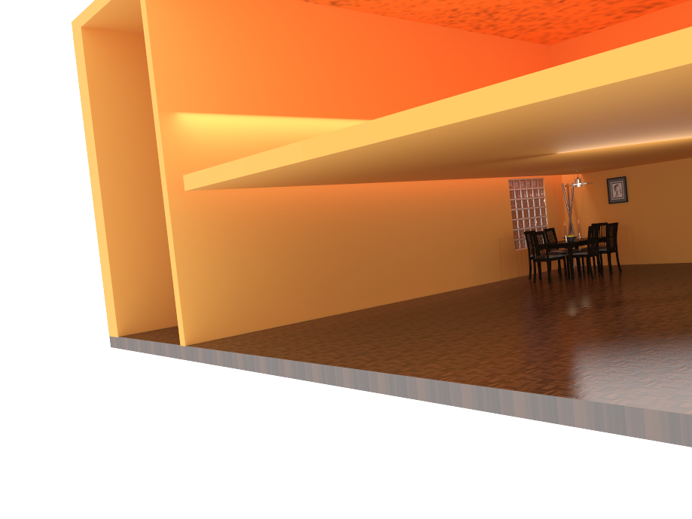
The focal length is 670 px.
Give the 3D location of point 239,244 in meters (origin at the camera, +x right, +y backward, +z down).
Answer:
(-1.29, -8.11, -0.18)

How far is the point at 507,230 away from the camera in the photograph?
37.7ft

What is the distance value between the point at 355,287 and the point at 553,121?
195 inches

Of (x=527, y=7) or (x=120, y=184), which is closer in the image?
(x=120, y=184)

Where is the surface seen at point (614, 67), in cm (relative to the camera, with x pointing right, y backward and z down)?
(139, -343, -99)

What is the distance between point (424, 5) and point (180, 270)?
17.0 ft

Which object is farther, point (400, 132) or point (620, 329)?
point (620, 329)

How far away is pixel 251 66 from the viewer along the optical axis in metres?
8.32

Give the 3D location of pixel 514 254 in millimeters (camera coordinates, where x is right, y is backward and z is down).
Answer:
(2945, -11609, -91)

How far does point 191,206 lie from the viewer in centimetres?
773

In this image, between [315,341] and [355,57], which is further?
[355,57]

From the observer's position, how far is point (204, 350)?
7270 mm

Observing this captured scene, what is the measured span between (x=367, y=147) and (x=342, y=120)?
4289mm

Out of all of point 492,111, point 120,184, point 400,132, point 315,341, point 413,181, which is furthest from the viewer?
point 413,181

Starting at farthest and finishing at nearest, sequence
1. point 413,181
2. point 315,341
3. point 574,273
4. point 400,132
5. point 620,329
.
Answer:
1. point 574,273
2. point 413,181
3. point 315,341
4. point 620,329
5. point 400,132

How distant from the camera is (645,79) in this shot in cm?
344

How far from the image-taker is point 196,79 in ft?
25.7

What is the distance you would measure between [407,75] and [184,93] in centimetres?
374

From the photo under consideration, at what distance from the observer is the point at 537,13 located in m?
10.5

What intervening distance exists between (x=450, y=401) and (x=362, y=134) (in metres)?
2.03

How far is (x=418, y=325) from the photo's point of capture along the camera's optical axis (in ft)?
24.0

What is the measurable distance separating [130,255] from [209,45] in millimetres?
3152

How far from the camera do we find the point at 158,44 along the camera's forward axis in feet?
24.7
